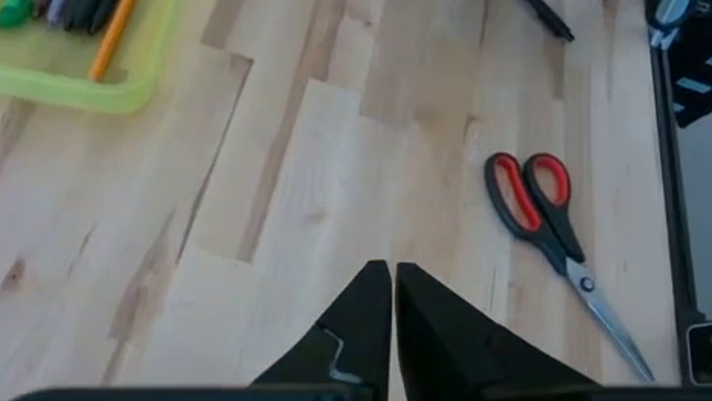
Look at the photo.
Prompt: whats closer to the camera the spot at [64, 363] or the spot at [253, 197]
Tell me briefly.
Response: Looks like the spot at [64, 363].

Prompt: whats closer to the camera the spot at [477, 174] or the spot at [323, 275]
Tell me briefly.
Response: Looks like the spot at [323, 275].

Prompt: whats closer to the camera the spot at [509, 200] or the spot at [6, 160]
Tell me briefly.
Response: Looks like the spot at [6, 160].

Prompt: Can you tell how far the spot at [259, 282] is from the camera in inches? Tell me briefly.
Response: I'd estimate 12.2 inches.

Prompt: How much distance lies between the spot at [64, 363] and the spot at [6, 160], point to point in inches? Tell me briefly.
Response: Approximately 5.2 inches.

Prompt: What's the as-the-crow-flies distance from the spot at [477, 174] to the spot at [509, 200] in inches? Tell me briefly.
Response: I get 1.2 inches.

